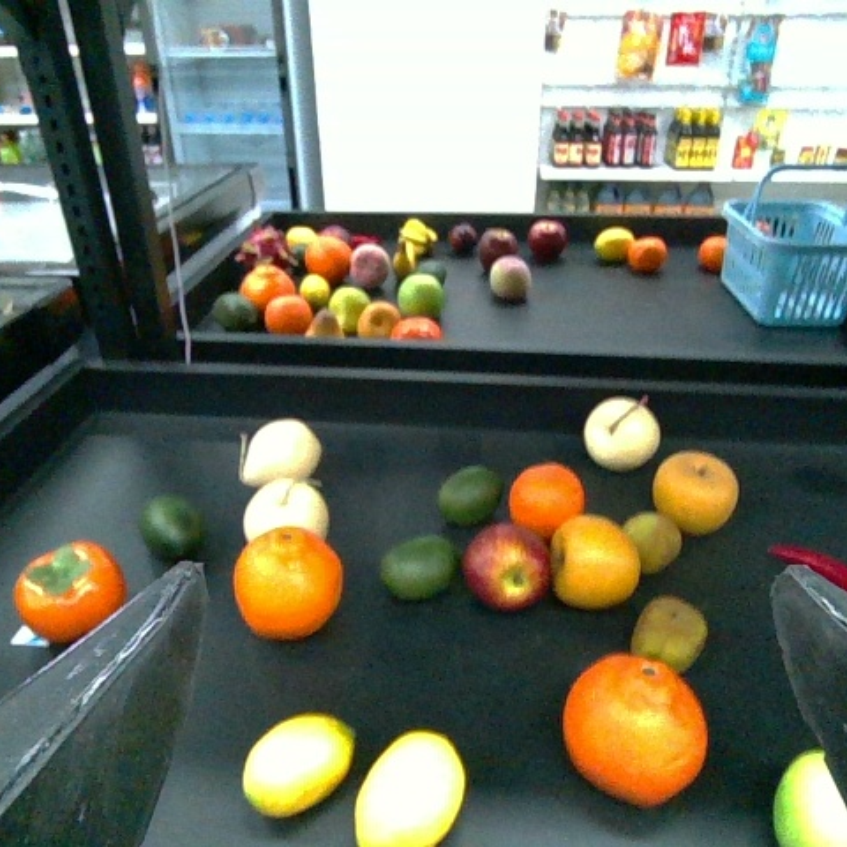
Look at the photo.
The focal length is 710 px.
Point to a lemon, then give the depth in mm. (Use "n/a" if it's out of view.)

<410, 789>, 460 millimeters

